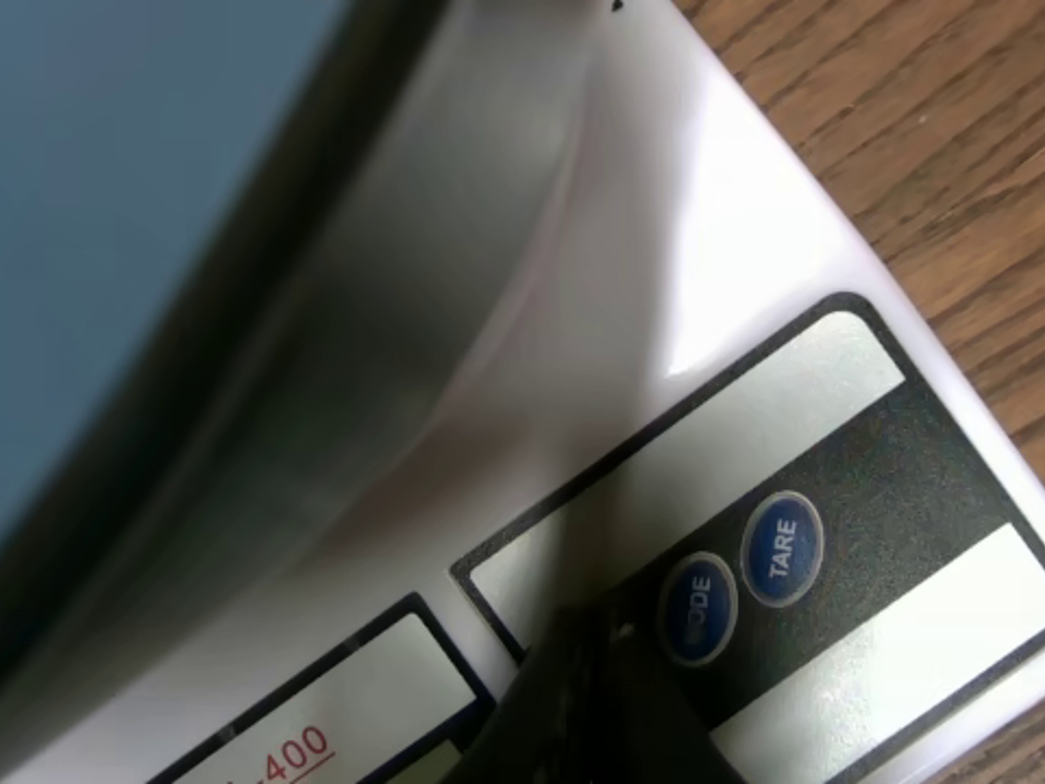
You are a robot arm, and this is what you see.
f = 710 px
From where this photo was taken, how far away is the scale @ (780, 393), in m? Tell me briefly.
The scale @ (780, 393) sits 0.10 metres from the camera.
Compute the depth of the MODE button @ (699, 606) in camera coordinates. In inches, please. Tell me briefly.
Relative to the camera, the MODE button @ (699, 606) sits at a depth of 4 inches.
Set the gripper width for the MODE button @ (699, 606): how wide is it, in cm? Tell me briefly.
Measured across, the MODE button @ (699, 606) comes to 1 centimetre.
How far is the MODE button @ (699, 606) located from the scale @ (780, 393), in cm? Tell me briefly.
As the crow flies, the MODE button @ (699, 606) to the scale @ (780, 393) is 3 centimetres.
